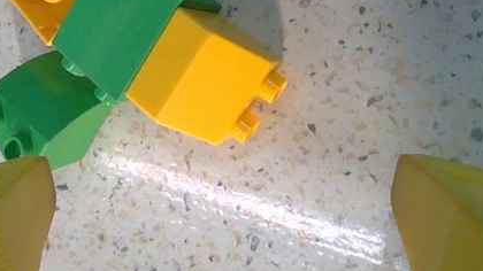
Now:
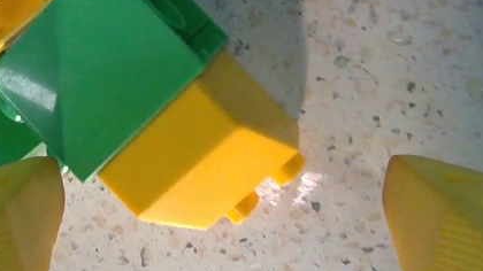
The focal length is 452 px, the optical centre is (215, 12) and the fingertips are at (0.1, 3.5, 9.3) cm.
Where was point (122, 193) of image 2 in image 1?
[143, 103]
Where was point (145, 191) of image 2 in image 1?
[158, 97]
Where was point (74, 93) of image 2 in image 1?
[104, 36]
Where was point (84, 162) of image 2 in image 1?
[116, 84]
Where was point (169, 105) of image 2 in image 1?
[165, 27]
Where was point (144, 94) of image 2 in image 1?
[148, 25]
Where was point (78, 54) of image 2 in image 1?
[105, 9]
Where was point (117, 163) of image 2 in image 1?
[137, 81]
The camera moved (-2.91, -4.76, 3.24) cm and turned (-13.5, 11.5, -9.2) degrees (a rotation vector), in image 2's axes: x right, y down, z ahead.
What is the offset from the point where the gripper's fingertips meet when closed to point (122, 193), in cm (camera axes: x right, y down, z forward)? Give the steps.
Match in image 1: (143, 103)
Lens distortion: small
Corrected for the turn = (143, 103) rotated by (13.5, -11.5, 9.2) degrees = (42, -23)
Parallax in y = -23 - 193 = -216 px
Pixels from centre = -23 - 12 = -35 px
Depth = (focal length * move down - pixels from centre * move ahead) / parallax = (452 * (-4.76) - (-35) * 3.24) / (-216) = (-2151.52 - (-113.4)) / (-216) = -2038.12 / (-216) = 9.4 cm
Right of the camera = (x - centre x) * depth / focal length = (122 - 215) * 9.4 / 452 = -1.9 cm
Down from the camera = (y - centre y) * depth / focal length = (193 - 12) * 9.4 / 452 = 3.8 cm
From the fingertips = (right, down, depth) - fingertips = (-1.9, 3.8, 9.4) - (0.1, 3.5, 9.3) = (-2.0, 0.3, 0.1) cm
Between the fingers? maybe
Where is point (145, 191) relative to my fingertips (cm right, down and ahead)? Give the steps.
Match in image 1: (158, 97)
Lens distortion: small
Corrected for the turn = (158, 97) rotated by (13.5, -11.5, 9.2) degrees = (59, -27)
Parallax in y = -27 - 191 = -218 px
Pixels from centre = -27 - 12 = -39 px
Depth = (focal length * move down - pixels from centre * move ahead) / parallax = (452 * (-4.76) - (-39) * 3.24) / (-218) = (-2151.52 - (-126.36)) / (-218) = -2025.16 / (-218) = 9.3 cm
Right of the camera = (x - centre x) * depth / focal length = (145 - 215) * 9.3 / 452 = -1.4 cm
Down from the camera = (y - centre y) * depth / focal length = (191 - 12) * 9.3 / 452 = 3.7 cm
From the fingertips = (right, down, depth) - fingertips = (-1.4, 3.7, 9.3) - (0.1, 3.5, 9.3) = (-1.5, 0.2, 0.0) cm
Between the fingers? yes
